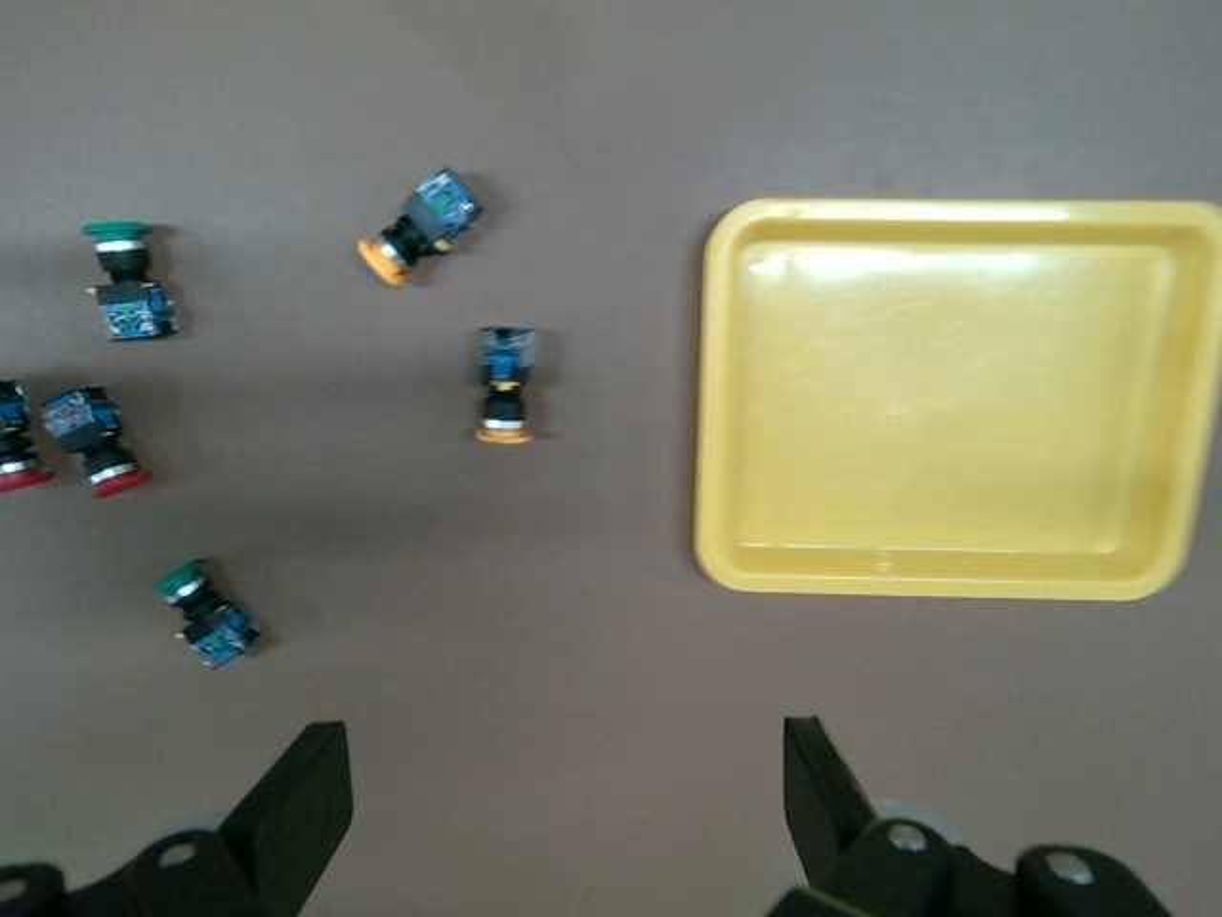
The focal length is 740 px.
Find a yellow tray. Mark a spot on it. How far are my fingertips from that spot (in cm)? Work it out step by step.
Where the fingertips would meet: at (566, 730), depth ~ 16.4 cm
Yellow tray: at (961, 396), depth ~ 51.0 cm
Forward = object depth - fingertip depth = 51.0 - 16.4 = 34.6 cm
Right of the fingertips ~ 25.0 cm
Down from the fingertips ~ -10.5 cm
Straight-line distance = sqrt(forward**2 + right**2 + down**2) = sqrt(34.6**2 + 25.0**2 + (-10.5)**2) = 44.0 cm
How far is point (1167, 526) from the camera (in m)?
0.50
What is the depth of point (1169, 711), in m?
0.55
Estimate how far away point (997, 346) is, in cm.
50.1
